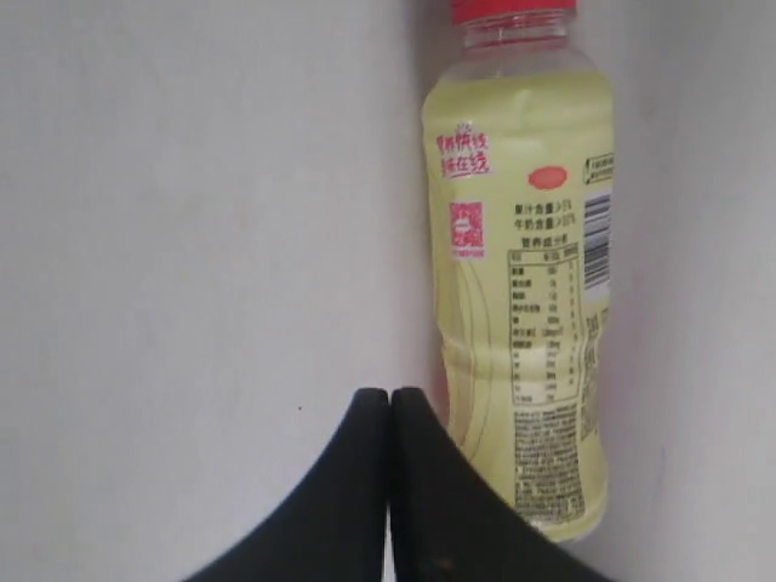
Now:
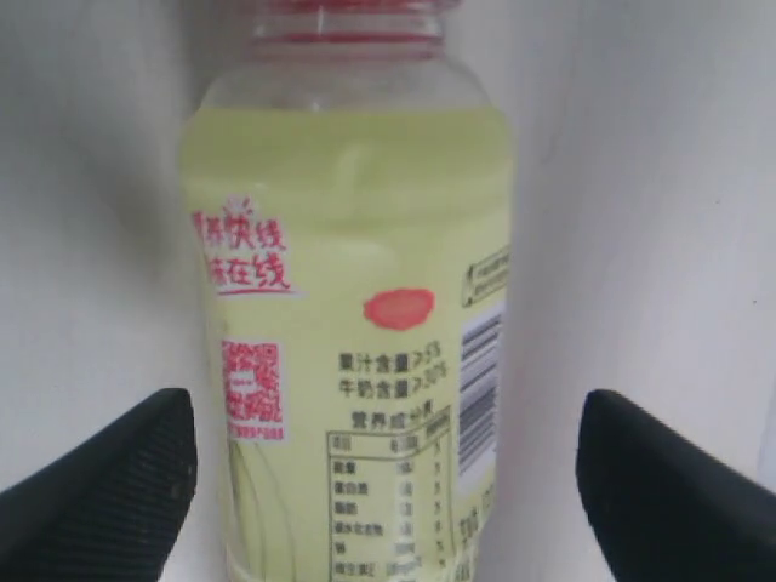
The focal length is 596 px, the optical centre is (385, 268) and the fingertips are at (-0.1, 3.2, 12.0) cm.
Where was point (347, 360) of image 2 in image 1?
[519, 208]
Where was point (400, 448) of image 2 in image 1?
[549, 258]
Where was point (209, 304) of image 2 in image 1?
[440, 190]
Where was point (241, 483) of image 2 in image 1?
[460, 284]
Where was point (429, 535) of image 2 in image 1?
[567, 316]
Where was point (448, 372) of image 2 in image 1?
[575, 221]
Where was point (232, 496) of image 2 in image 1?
[454, 294]
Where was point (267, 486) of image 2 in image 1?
[474, 284]
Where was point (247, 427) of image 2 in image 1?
[464, 250]
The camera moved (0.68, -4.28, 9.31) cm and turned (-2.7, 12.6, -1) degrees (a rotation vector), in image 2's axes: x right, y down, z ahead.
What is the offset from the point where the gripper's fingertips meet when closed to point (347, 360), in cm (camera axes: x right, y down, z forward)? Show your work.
Match in image 1: (519, 208)
Lens distortion: small
Without the rotation = (519, 208) rotated by (2.7, -12.6, 1) degrees = (387, 182)
Disparity in y = 182 - 360 = -178 px
Pixels from centre = 182 - 268 = -86 px
Depth = (focal length * move down - pixels from centre * move ahead) / disparity = (596 * (-4.28) - (-86) * 9.31) / (-178) = (-2550.88 - (-800.66)) / (-178) = -1750.22 / (-178) = 9.8 cm
Right of the camera = (x - centre x) * depth / focal length = (347 - 385) * 9.8 / 596 = -0.6 cm
Down from the camera = (y - centre y) * depth / focal length = (360 - 268) * 9.8 / 596 = 1.5 cm
From the fingertips = (right, down, depth) - fingertips = (-0.6, 1.5, 9.8) - (-0.1, 3.2, 12.0) = (-0.5, -1.7, -2.2) cm
If I closed now, would that point be between the fingertips? no
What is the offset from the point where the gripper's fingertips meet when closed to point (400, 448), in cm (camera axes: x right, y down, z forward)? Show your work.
Match in image 1: (549, 258)
Lens distortion: small
Without the rotation = (549, 258) rotated by (2.7, -12.6, 1) degrees = (415, 232)
Disparity in y = 232 - 448 = -216 px
Pixels from centre = 232 - 268 = -36 px
Depth = (focal length * move down - pixels from centre * move ahead) / disparity = (596 * (-4.28) - (-36) * 9.31) / (-216) = (-2550.88 - (-335.16)) / (-216) = -2215.72 / (-216) = 10.3 cm
Right of the camera = (x - centre x) * depth / focal length = (400 - 385) * 10.3 / 596 = 0.3 cm
Down from the camera = (y - centre y) * depth / focal length = (448 - 268) * 10.3 / 596 = 3.1 cm
From the fingertips = (right, down, depth) - fingertips = (0.3, 3.1, 10.3) - (-0.1, 3.2, 12.0) = (0.4, -0.1, -1.7) cm
If I closed now, would that point be between the fingertips? yes
